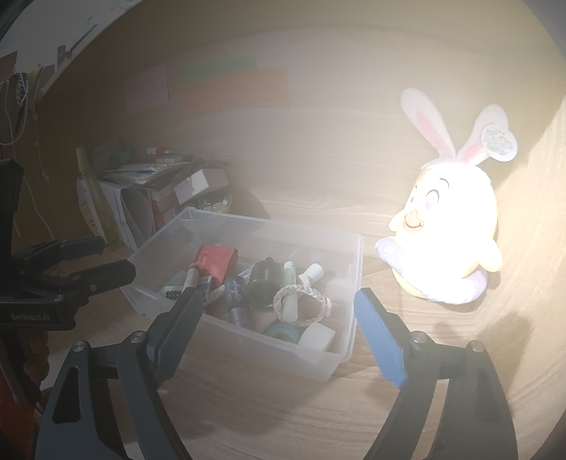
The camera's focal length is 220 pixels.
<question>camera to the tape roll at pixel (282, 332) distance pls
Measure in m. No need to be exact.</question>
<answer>I'd say 0.22 m.</answer>
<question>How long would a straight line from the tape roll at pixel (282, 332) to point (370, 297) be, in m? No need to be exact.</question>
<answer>It comes to 0.15 m.</answer>
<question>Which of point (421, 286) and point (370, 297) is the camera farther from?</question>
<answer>My answer is point (421, 286).</answer>
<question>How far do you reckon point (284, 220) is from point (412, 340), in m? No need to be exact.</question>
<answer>Close to 0.36 m.</answer>
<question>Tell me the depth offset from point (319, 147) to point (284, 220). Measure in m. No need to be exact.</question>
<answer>0.09 m.</answer>
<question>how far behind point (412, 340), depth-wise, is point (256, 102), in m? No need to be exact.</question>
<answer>0.25 m farther.</answer>
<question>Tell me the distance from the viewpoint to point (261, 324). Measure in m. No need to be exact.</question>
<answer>0.23 m from the camera.</answer>
